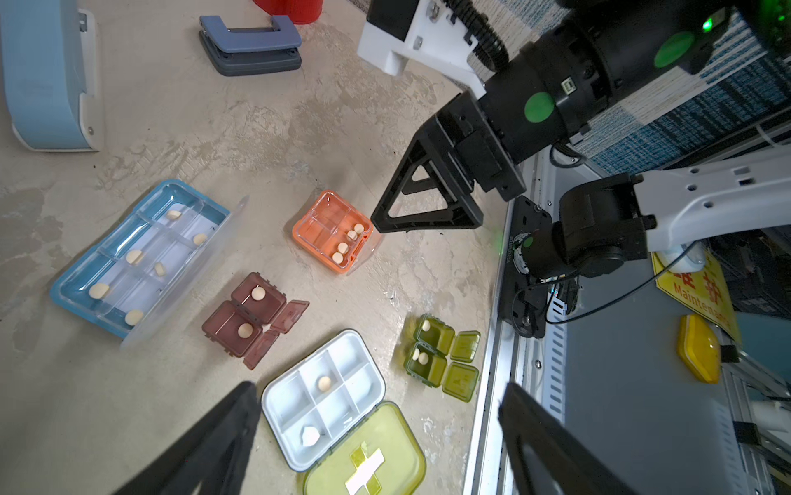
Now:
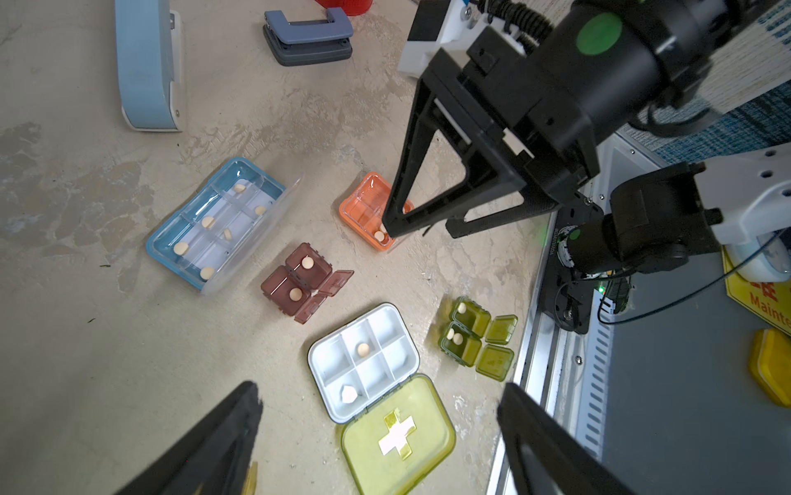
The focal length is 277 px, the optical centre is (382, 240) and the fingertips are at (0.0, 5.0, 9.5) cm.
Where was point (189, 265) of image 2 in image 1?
[111, 310]
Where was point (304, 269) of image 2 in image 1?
[254, 301]
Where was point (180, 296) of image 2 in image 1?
[100, 348]
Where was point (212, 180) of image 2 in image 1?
[139, 207]
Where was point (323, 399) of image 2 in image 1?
[281, 446]
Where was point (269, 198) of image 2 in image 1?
[211, 223]
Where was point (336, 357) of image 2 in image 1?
[294, 397]
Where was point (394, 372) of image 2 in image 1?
[359, 404]
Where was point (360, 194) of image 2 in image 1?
[315, 214]
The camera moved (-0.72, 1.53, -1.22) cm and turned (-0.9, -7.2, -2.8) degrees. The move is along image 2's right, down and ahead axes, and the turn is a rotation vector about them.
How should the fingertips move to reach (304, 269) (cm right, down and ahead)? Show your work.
Match in image 1: (254, 301)
Lens distortion: small
With the camera's turn undone = (254, 301) rotated by (0.9, 7.2, 2.8) degrees = (292, 288)
Shift in y = 288 − 269 = 19 px
Pixels from centre = 288 − 240 = 48 px
Depth = (focal length × move down − pixels from centre × move ahead) ÷ shift = (277 × 1.53 − 48 × (-1.22)) ÷ 19 = (423.81 − (-58.56)) ÷ 19 = 482.37 ÷ 19 = 25.4 cm
Right of the camera ≈ -7.1 cm
Down from the camera ≈ 2.5 cm
Offset = (right, down, depth) − fingertips = (-7.1, 2.5, 25.4) − (0.0, 5.0, 9.5) = (-7.1, -2.5, 15.9) cm
Between the fingers? no
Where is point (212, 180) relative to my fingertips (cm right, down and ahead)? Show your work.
Match in image 1: (139, 207)
Lens distortion: small, but non-square pixels can throw off triangulation
Depth by eye ≈ 25.6 cm
Right of the camera ≈ -15.7 cm
Down from the camera ≈ -5.1 cm
Offset = (right, down, depth) − fingertips = (-15.7, -5.1, 25.6) − (0.0, 5.0, 9.5) = (-15.7, -10.1, 16.1) cm
Between the fingers? no
